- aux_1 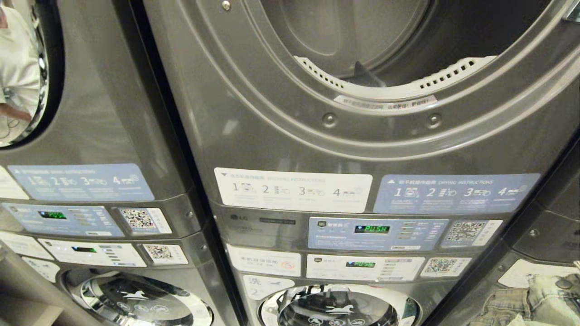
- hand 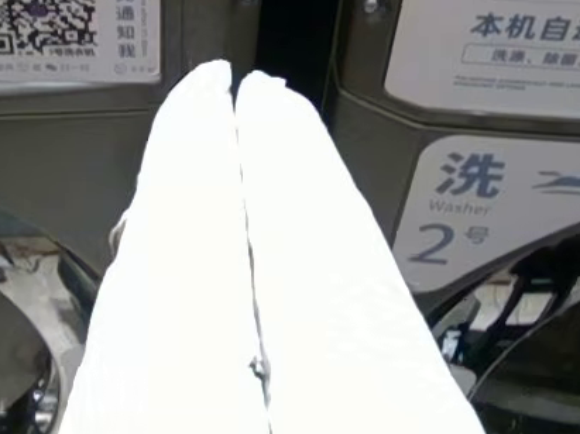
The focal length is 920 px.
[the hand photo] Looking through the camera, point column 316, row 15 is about 56.0 centimetres away.
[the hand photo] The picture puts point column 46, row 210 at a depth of 57.2 centimetres.
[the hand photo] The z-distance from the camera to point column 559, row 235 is 60.8 centimetres.
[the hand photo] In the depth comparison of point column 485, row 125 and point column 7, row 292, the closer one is point column 485, row 125.
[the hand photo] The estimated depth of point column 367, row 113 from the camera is 54.4 centimetres.
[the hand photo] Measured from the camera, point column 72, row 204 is 57.3 centimetres away.
